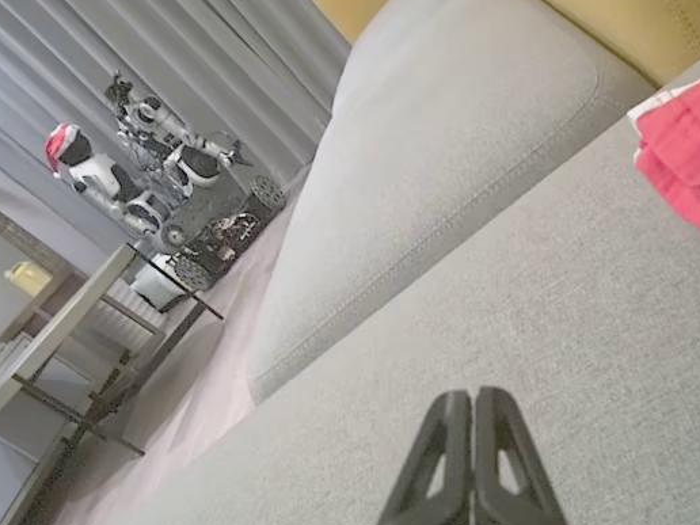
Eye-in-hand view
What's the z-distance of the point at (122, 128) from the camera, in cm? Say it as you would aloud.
Three hundred seventy-one centimetres
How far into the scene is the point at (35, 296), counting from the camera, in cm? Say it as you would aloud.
Three hundred twenty-eight centimetres
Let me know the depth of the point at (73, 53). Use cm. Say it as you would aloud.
Three hundred ninety-one centimetres
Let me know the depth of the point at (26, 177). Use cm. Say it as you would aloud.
Four hundred twenty centimetres
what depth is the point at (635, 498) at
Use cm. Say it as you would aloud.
Twenty centimetres
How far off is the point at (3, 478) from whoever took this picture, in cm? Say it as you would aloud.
Two hundred fifty-seven centimetres
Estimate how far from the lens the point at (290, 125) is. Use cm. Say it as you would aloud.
Three hundred ninety-nine centimetres
